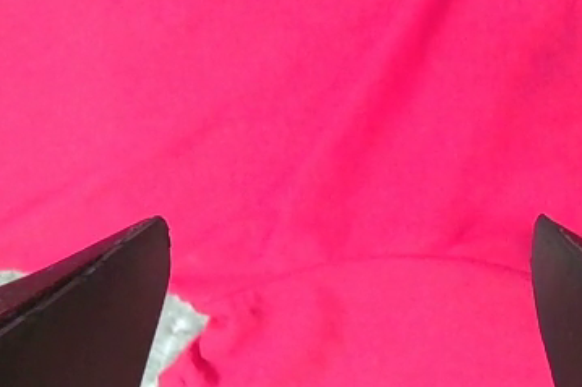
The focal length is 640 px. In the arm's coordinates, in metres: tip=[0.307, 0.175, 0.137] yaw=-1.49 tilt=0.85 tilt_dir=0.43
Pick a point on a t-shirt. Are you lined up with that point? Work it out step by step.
T-shirt: at (344, 23)
Spot straight below the gripper: (467, 176)
Offset right in the image ≈ -0.055 m
Offset up in the image ≈ 0.064 m
Image right, in the arm's axes = (cos(yaw), sin(yaw)) = (cos(-1.49), sin(-1.49)) = (0.081, -0.997)
Image up, in the arm's axes = (-sin(yaw), cos(yaw)) = (0.997, 0.081)
Move = offset right × image right + offset up × image up = -0.055 × (0.081, -0.997) + 0.064 × (0.997, 0.081) = (0.059, 0.060) m
Goal = tip + move = (0.307, 0.175) + (0.059, 0.060) = (0.366, 0.235) m
Length of the move = √(0.059² + 0.060²) = 0.084 m
Lined up (within 0.02 m)? 0.084 ≥ 0.02, so no
